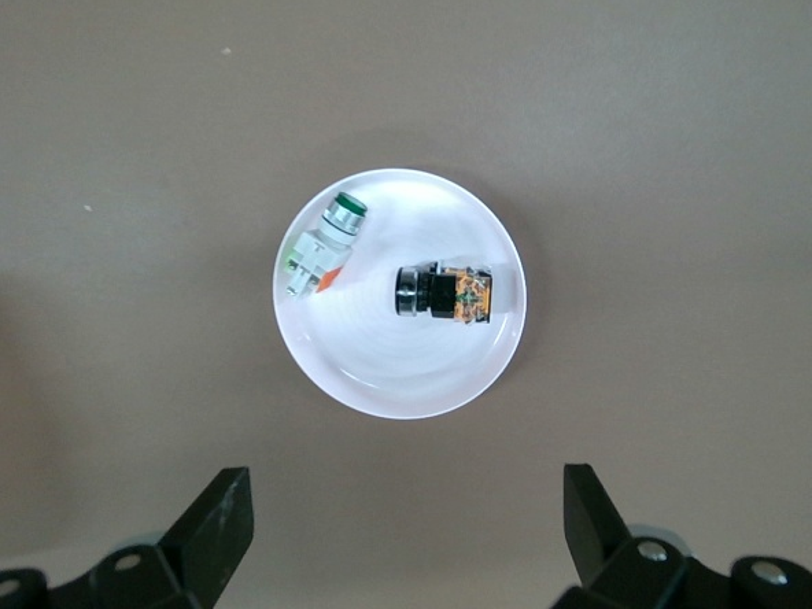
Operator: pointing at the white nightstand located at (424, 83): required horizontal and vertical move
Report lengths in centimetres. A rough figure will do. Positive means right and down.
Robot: can't see any white nightstand
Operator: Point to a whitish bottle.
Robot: not in frame
